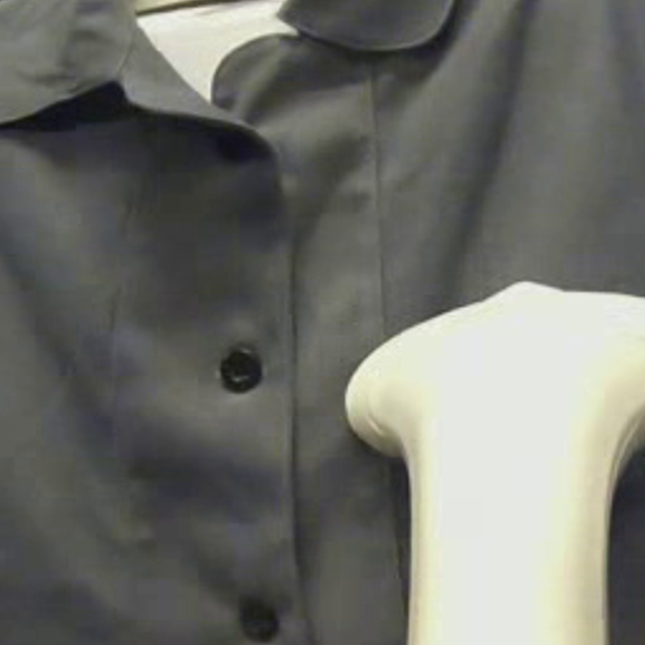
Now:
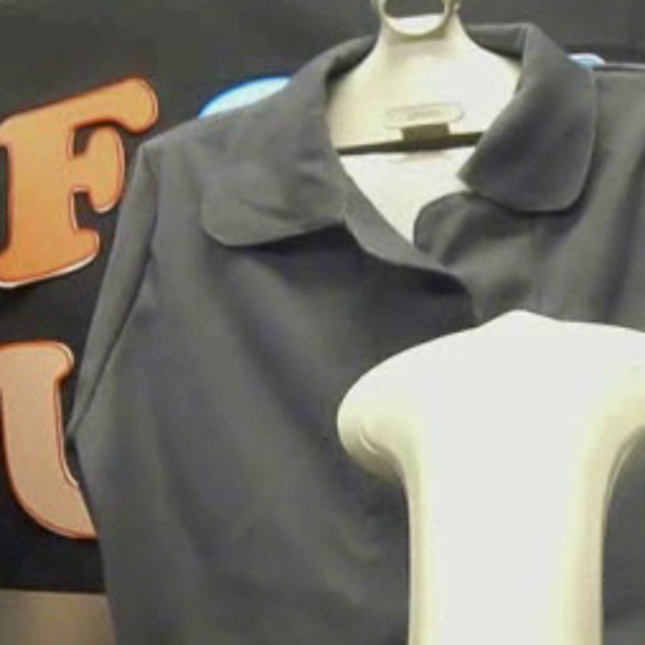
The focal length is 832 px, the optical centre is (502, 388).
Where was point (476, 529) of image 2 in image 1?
moved
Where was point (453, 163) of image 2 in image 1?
[274, 5]
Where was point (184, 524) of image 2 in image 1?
out of view
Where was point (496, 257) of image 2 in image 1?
[322, 111]
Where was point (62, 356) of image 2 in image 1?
out of view
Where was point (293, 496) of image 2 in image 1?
[37, 455]
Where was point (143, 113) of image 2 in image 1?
hidden
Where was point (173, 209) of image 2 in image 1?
out of view
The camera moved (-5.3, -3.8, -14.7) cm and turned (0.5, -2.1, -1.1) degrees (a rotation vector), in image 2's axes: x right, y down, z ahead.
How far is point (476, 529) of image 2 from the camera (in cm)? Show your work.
Same point in image 1: it moved, so can't triangulate
Depth ≈ 14.4 cm
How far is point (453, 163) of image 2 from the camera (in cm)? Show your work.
Same point in image 1: (274, 5)
Lens distortion: too large to triangulate
Depth ≈ 46.5 cm
